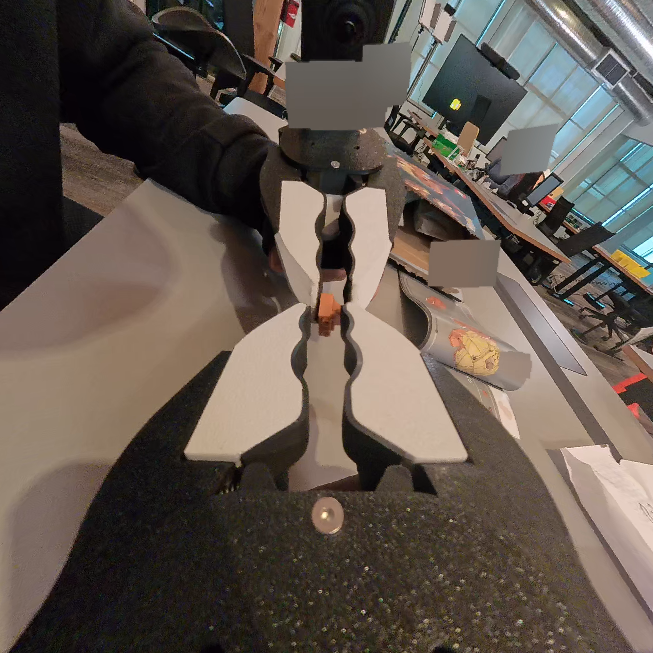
(1) What distance is the point at column 512, row 301 from the camera at?
Solution: 539 millimeters
(2) So how far away from us is the point at column 524, row 527 in this picture?
Solution: 52 millimeters
(3) Say how far the point at column 524, row 527 is from the point at column 456, row 202.
Solution: 580 millimeters
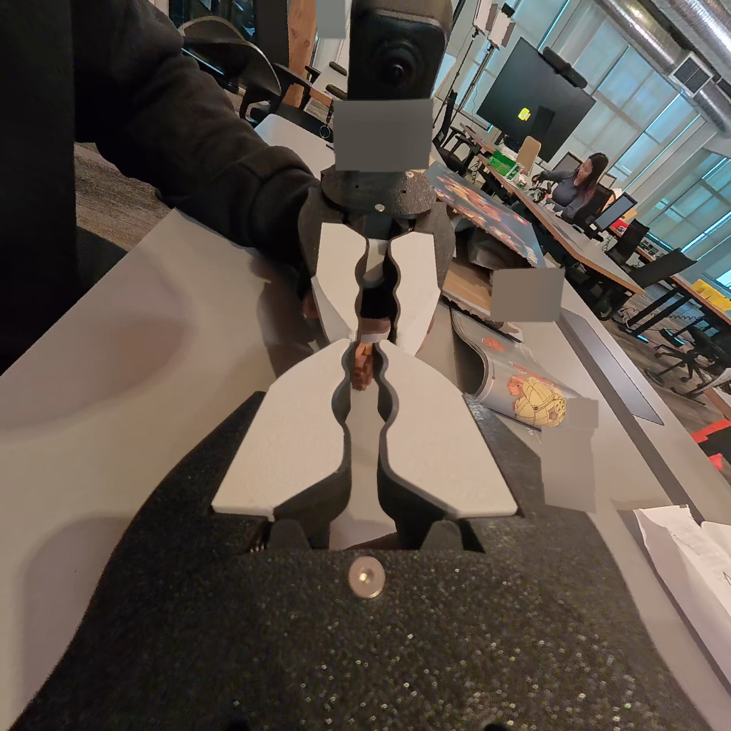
(4) What distance is the point at column 161, row 347 from the camera at?
Solution: 193 millimeters
(5) So how far away from us is the point at column 460, row 487 in this picture?
Solution: 68 millimeters
(6) Say how far the point at column 489, row 240 is from the point at column 161, row 347.
Solution: 513 millimeters
